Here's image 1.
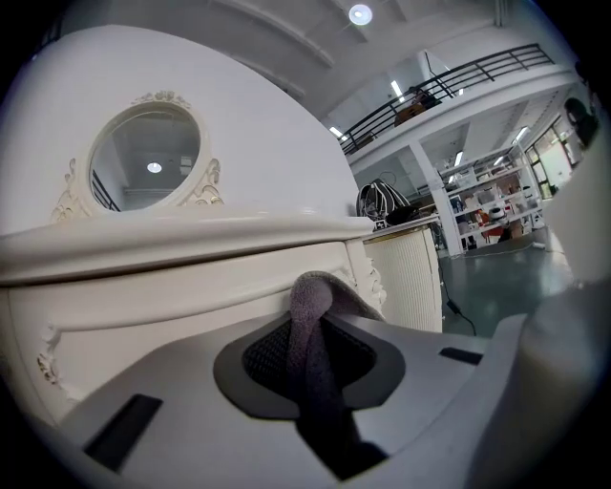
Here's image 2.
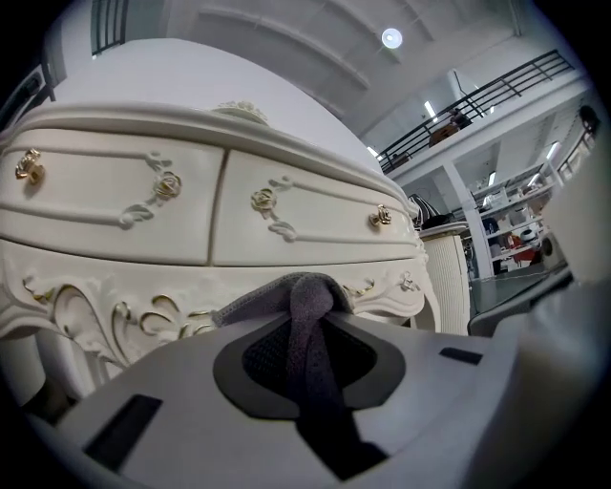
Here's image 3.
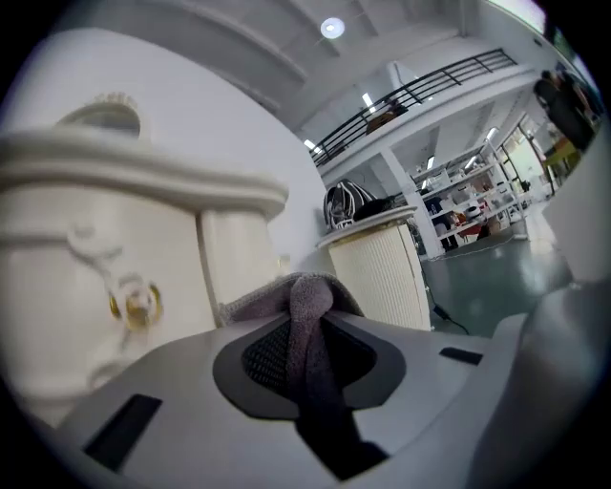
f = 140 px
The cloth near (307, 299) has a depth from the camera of 9.8 centimeters.
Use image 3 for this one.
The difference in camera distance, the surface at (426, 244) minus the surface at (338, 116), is -122.8 centimeters.
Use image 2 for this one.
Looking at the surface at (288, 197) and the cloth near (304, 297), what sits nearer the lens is the cloth near (304, 297).
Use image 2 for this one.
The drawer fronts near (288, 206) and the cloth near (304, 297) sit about 8.8 centimeters from each other.
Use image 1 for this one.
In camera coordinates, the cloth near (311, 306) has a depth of 9.3 centimeters.
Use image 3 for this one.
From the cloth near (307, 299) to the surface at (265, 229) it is 7.2 centimeters.
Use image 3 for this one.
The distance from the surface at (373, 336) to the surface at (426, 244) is 311.3 centimeters.
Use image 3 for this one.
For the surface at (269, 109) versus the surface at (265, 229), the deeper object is the surface at (269, 109).
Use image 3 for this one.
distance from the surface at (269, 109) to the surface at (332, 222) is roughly 483.1 centimeters
